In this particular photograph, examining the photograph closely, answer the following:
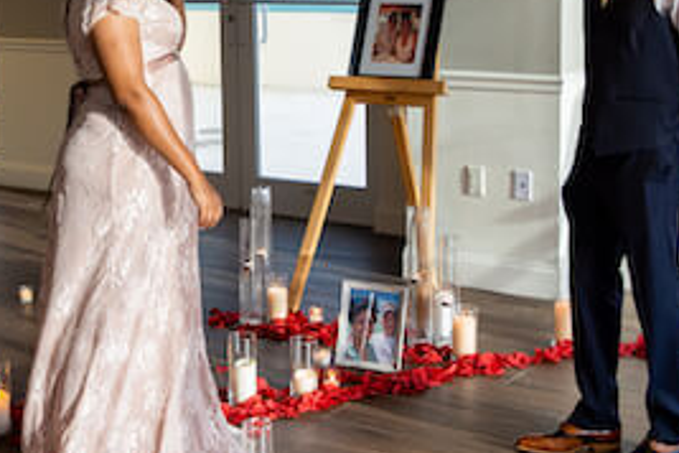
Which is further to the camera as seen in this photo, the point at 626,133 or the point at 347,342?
the point at 347,342

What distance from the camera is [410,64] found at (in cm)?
496

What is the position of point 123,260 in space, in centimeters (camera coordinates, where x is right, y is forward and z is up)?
(-55, 330, -9)

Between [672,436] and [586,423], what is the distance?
28 centimetres

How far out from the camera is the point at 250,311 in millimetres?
5066

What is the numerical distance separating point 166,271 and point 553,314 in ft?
7.79

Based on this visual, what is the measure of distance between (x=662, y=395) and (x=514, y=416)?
67cm

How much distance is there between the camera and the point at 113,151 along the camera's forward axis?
3263 mm

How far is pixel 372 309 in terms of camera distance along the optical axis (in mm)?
4483

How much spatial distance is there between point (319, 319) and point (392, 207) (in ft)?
5.70

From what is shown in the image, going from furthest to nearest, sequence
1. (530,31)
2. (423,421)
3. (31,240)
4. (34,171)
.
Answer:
(34,171)
(31,240)
(530,31)
(423,421)

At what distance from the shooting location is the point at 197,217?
11.3 ft

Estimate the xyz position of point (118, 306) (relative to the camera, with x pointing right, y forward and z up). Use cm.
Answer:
(-57, 331, -21)

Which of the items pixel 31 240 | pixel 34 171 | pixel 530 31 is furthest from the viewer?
pixel 34 171

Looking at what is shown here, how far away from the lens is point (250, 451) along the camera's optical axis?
2845 millimetres

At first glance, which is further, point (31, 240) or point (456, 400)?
point (31, 240)

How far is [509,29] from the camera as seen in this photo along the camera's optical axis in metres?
5.44

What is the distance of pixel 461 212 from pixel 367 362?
1414 millimetres

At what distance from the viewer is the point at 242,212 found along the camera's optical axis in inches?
286

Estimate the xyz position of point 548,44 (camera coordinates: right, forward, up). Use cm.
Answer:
(85, 536, 74)

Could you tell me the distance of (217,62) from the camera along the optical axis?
23.6ft

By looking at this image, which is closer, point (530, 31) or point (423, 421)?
point (423, 421)

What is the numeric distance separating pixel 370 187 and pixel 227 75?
3.46 ft
